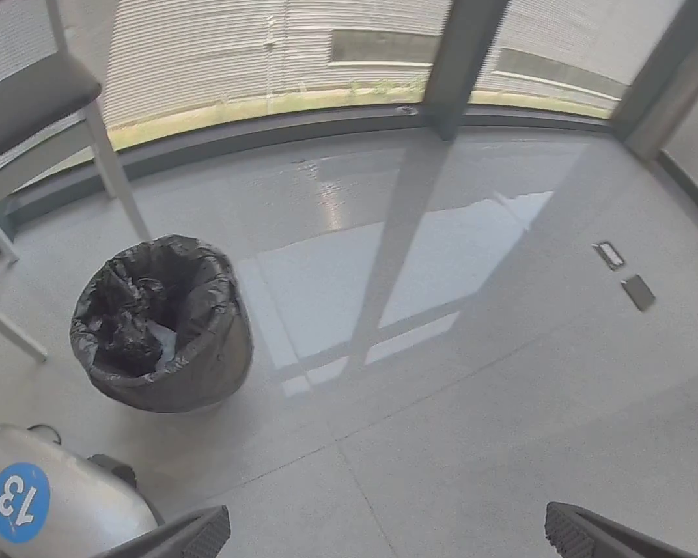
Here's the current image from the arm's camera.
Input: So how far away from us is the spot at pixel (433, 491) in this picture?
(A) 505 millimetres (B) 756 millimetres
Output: A
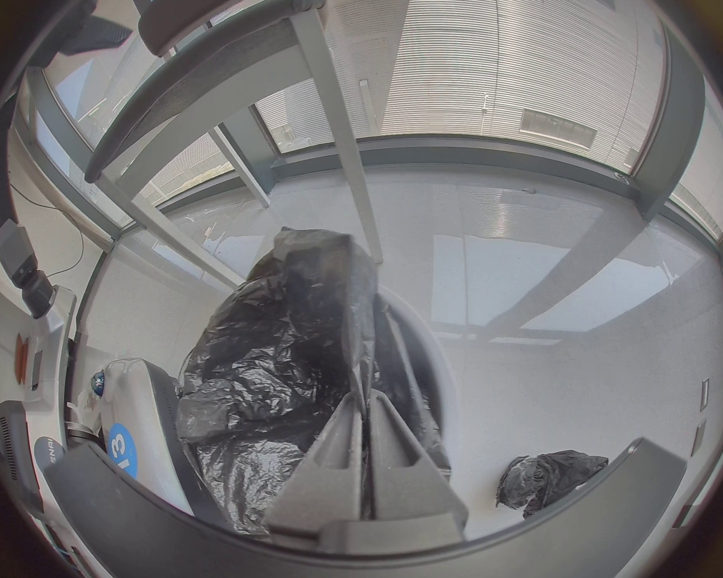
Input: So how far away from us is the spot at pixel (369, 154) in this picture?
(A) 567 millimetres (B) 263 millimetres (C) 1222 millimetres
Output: A
